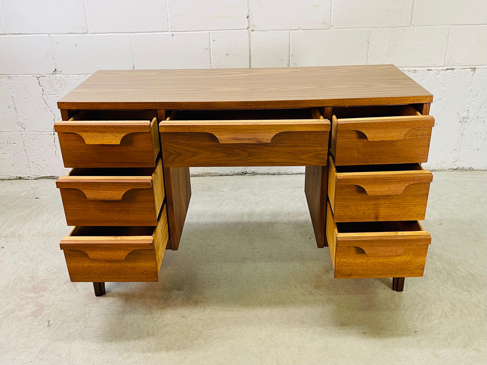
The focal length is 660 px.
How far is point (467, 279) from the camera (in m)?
2.381
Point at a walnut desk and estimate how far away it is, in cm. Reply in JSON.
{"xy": [244, 129], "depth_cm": 204.8}
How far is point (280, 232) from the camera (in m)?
2.710
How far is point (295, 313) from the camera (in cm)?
223.9
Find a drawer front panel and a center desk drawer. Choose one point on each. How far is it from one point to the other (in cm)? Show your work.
Drawer front panel: at (244, 152), depth ≈ 210.3 cm
Center desk drawer: at (245, 137), depth ≈ 205.7 cm
Offset in the image plane ≈ 4.4 cm
Depth offset = 210.3 - 205.7 = 4.6 cm
Total distance = √(offset in the image plane² + depth offset²) = √(4.4² + 4.6²) = 6.4 cm
